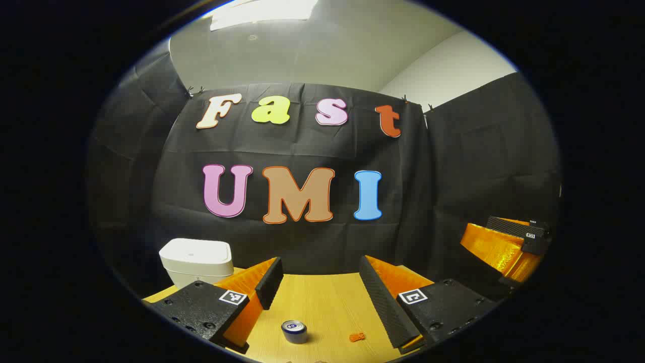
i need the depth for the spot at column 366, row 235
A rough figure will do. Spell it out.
twenty-eight inches
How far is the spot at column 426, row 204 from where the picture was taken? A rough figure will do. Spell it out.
twenty-seven inches
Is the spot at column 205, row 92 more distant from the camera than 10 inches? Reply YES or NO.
YES
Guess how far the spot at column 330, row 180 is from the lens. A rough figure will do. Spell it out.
twenty-nine inches
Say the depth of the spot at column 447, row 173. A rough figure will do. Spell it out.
twenty-five inches
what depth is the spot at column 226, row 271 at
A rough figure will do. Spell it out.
ten inches
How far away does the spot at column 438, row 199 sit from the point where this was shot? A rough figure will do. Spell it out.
twenty-six inches
